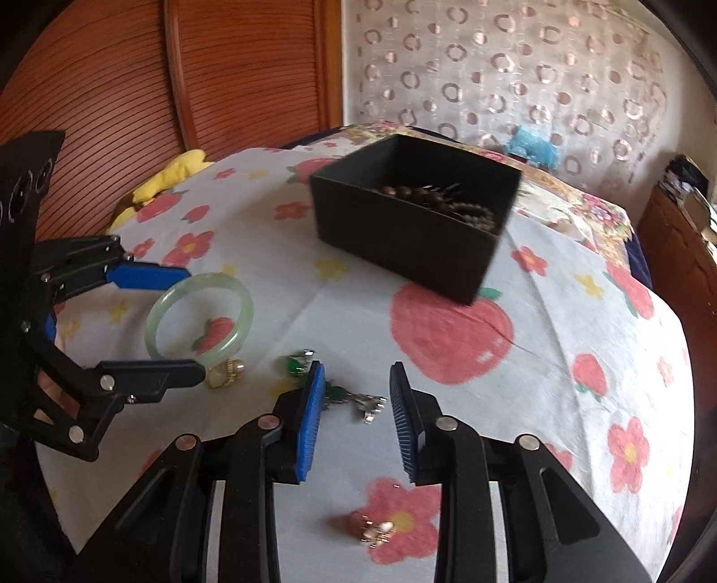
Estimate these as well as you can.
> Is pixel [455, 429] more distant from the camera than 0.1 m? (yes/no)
no
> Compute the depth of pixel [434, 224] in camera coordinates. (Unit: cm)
about 14.0 cm
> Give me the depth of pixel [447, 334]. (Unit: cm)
about 15.5 cm
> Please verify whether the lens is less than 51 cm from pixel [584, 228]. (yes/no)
no
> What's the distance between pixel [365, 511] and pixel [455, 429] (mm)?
about 65 mm
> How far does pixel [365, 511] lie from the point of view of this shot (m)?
about 0.096 m
